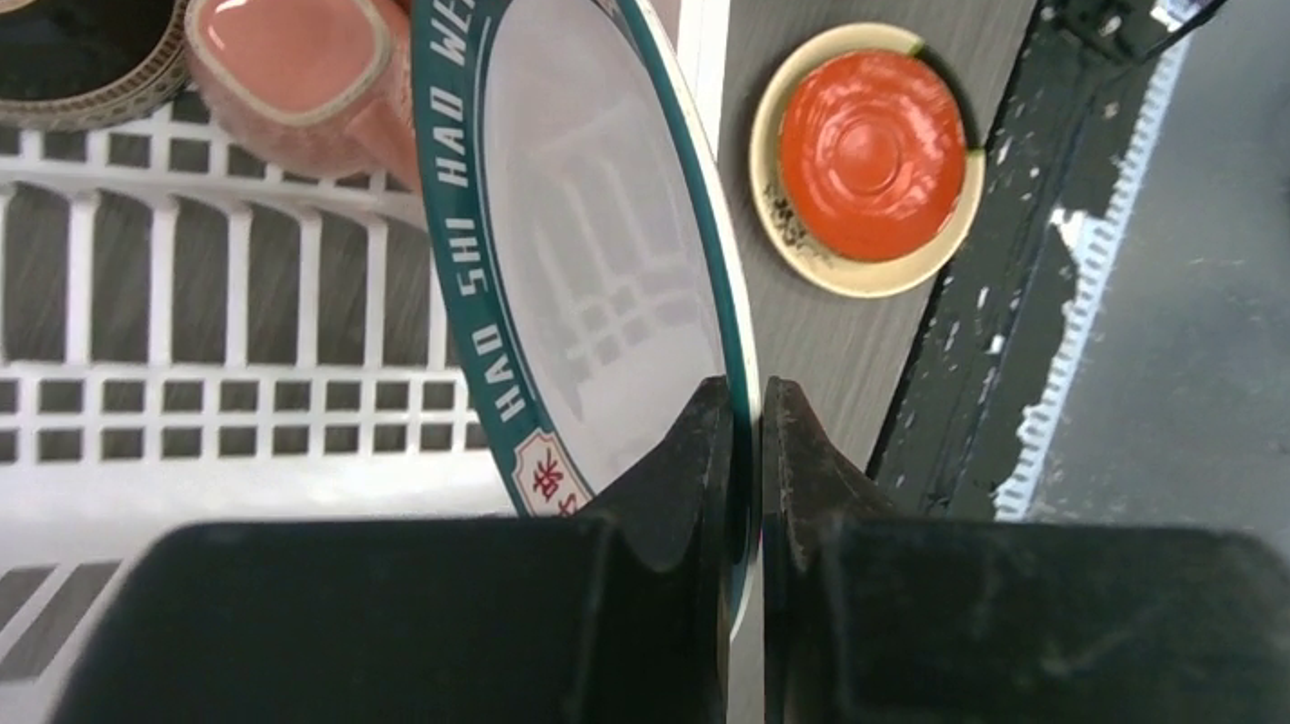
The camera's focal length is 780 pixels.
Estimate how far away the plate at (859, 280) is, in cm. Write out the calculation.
Real span ≈ 15.0 cm
Opposite edges: (804, 44), (922, 280)
Span in the image = sqrt((922 - 804)^2 + (280 - 44)^2) = 264 px
Distance = focal length * real span / span in the image = 780 * 15.0 / 264 = 44.3 cm
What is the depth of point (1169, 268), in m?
0.56
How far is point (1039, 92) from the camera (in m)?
0.50
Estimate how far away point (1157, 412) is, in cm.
57.4
